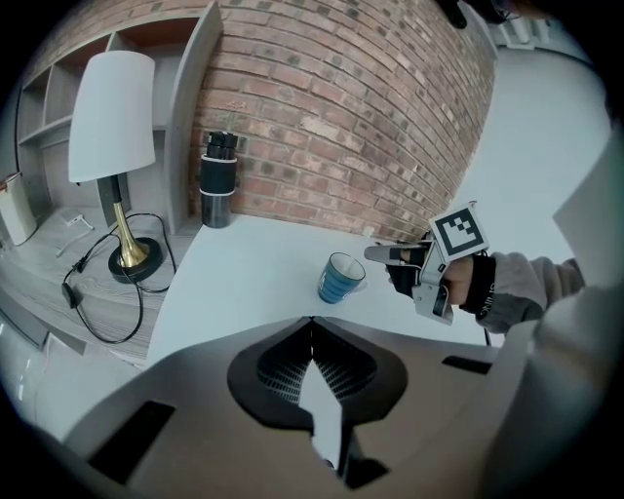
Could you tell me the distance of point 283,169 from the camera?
430 mm

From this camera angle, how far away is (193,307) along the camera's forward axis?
8.00 inches

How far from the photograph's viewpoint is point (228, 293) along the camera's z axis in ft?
0.83

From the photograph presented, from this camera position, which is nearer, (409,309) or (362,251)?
(409,309)

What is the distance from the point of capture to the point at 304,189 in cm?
49.2

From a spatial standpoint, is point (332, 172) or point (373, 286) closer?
point (373, 286)

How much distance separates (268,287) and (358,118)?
567 mm

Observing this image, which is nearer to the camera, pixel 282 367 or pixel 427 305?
pixel 282 367

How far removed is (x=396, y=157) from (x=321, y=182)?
1.104 ft

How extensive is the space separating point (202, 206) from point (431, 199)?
3.457 feet

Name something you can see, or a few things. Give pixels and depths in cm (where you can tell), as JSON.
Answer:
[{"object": "blue striped cup", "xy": [339, 279], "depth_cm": 25.1}, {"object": "white-shaded lamp", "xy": [114, 118]}, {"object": "dark cylinder", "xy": [217, 180], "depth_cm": 29.6}]

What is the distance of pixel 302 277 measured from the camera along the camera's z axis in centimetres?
35.7

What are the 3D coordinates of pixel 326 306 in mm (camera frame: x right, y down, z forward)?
(35, 129, 310)

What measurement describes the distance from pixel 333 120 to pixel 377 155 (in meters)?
0.21

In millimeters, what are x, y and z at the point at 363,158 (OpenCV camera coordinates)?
(191, -325, 468)

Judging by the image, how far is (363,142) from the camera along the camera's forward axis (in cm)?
43.2

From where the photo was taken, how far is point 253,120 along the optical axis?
0.32 meters

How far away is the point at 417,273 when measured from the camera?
196 mm
